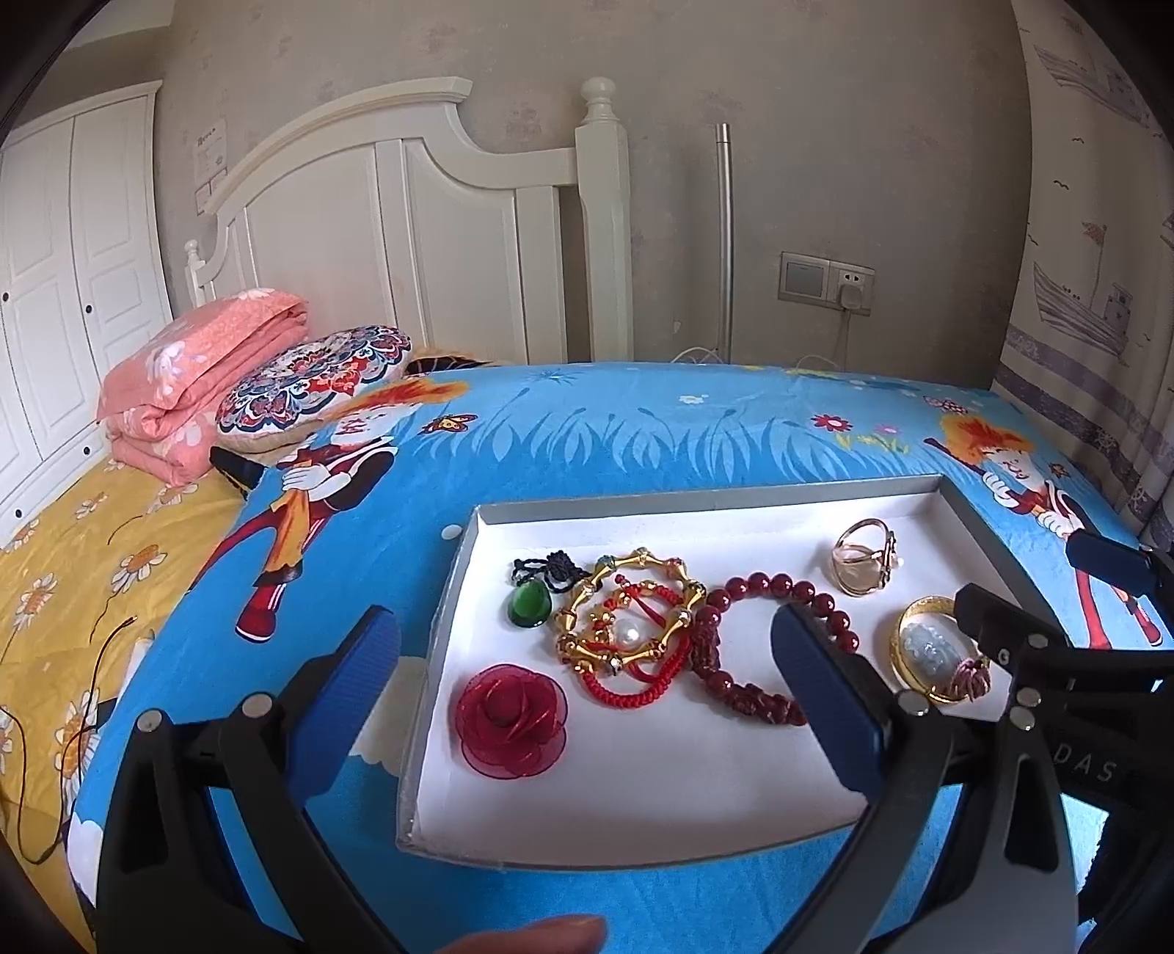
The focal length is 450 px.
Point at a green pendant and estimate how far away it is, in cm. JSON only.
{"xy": [532, 604], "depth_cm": 20.6}
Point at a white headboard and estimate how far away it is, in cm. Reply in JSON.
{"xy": [373, 210], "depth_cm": 76.8}
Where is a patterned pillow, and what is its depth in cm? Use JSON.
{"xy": [283, 402], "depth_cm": 54.8}
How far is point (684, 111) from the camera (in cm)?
56.0
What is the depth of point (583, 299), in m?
0.78
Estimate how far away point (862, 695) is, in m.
0.06
